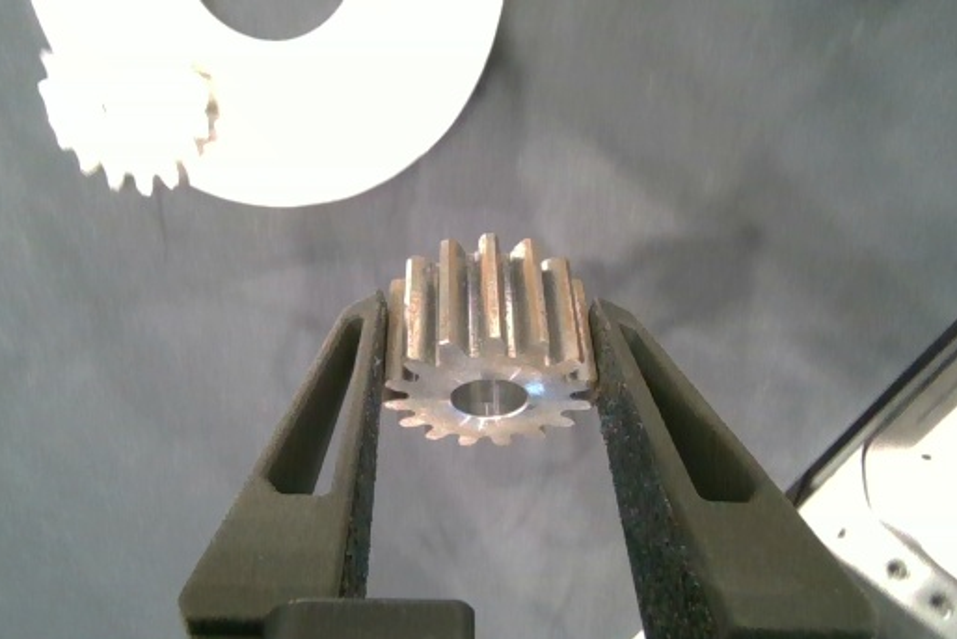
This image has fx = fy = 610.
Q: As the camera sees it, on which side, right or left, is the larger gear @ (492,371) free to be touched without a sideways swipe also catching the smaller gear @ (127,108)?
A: right
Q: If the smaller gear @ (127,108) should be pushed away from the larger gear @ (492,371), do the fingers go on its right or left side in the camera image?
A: right
